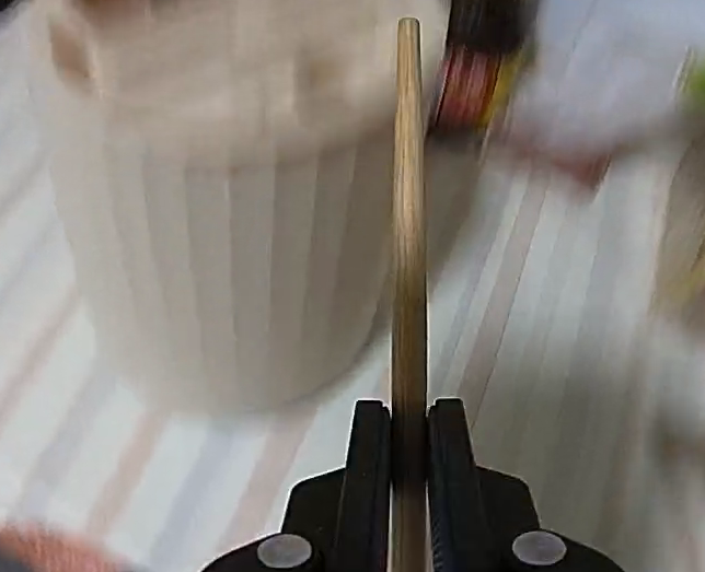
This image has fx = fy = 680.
Query: Tell me which of the surface at (407, 547) and the surface at (367, 341) is more distant from the lens.
(1) the surface at (367, 341)
(2) the surface at (407, 547)
Result: 1
Query: Tell me which of the surface at (521, 454) and the surface at (333, 118) is more distant from the lens.
(1) the surface at (333, 118)
(2) the surface at (521, 454)
Result: 2
Query: Tell me which of the surface at (15, 230) and the surface at (495, 113) is more distant from the lens.
(1) the surface at (15, 230)
(2) the surface at (495, 113)
Result: 2
Query: Give me the depth of the surface at (247, 39).
(1) 0.07 m
(2) 0.18 m
(3) 0.11 m
Result: 2
Query: I want to know how far the surface at (495, 113) is from the surface at (407, 547).
(1) 0.17 m
(2) 0.36 m
(3) 0.08 m
Result: 2
